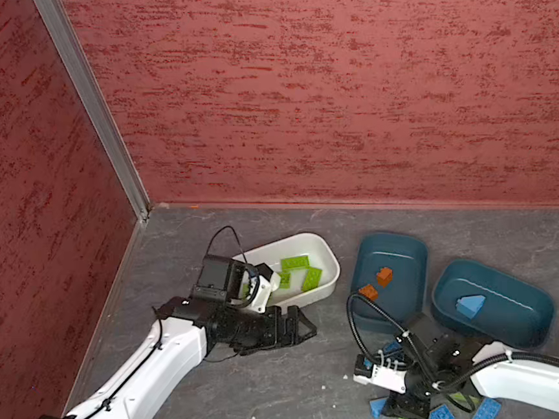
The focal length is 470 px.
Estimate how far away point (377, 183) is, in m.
1.23
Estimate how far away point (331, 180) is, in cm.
122.5
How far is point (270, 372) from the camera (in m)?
0.95
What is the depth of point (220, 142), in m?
1.13
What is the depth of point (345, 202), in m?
1.28
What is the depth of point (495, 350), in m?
0.63
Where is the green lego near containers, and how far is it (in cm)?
(292, 263), 112.4 cm
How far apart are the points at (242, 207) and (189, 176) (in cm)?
15.5
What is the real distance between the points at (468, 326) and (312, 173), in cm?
54.6
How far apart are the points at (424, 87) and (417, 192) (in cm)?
31.0
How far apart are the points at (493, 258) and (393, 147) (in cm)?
36.6
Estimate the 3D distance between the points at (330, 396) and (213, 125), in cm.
66.5
